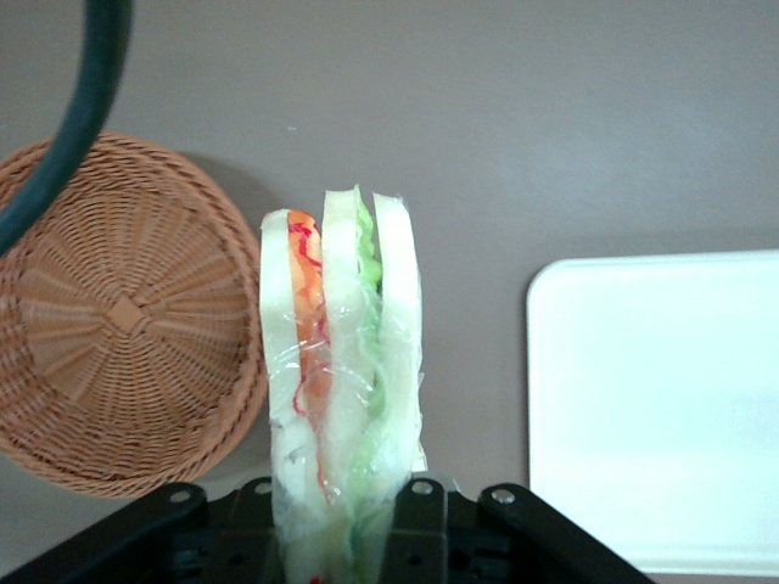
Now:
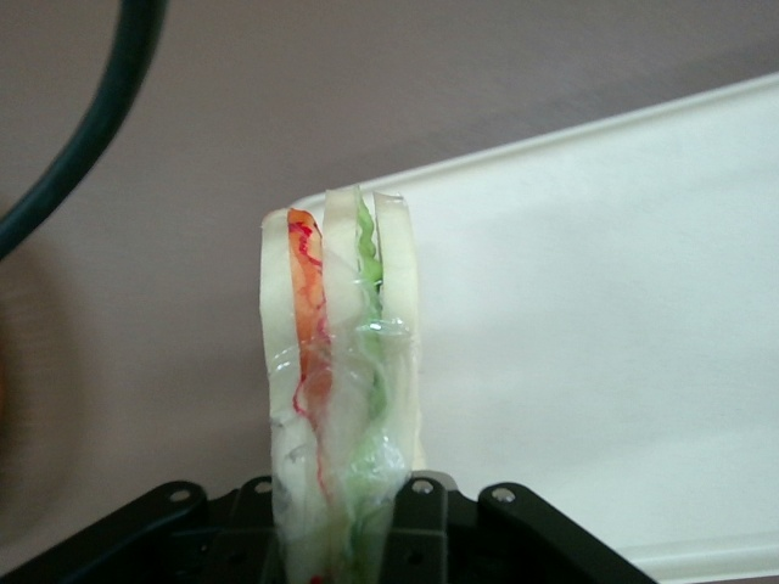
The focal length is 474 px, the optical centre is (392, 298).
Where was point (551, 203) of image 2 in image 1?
[733, 295]
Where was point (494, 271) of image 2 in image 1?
[681, 334]
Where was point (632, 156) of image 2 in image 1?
out of view
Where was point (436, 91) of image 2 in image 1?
[669, 201]
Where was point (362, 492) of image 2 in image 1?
moved
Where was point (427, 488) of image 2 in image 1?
on the gripper
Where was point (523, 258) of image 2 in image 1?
[704, 328]
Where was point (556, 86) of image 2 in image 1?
[755, 217]
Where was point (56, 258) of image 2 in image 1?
hidden
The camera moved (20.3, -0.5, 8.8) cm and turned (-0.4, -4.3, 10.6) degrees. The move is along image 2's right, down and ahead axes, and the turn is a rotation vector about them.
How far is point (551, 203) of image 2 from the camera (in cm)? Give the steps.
Match in image 1: (733, 295)
Lens distortion: small
With the camera's turn undone = (733, 295) rotated by (0.4, 4.3, -10.6) degrees = (783, 222)
Disparity in x = 783 - 551 = 232 px
Pixels from centre = 783 - 392 = 391 px
Depth = (focal length * move right - pixels from centre * move ahead) / disparity = (474 * 20.3 - 391 * 8.8) / 232 = (9622.2 - 3440.8) / 232 = 6181.4 / 232 = 26.6 cm
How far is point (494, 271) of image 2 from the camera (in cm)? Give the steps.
Match in image 1: (681, 334)
Lens distortion: small
With the camera's turn undone = (681, 334) rotated by (0.4, 4.3, -10.6) degrees = (734, 273)
Disparity in x = 734 - 494 = 240 px
Pixels from centre = 734 - 392 = 342 px
Depth = (focal length * move right - pixels from centre * move ahead) / disparity = (474 * 20.3 - 342 * 8.8) / 240 = (9622.2 - 3009.6) / 240 = 6612.6 / 240 = 27.6 cm
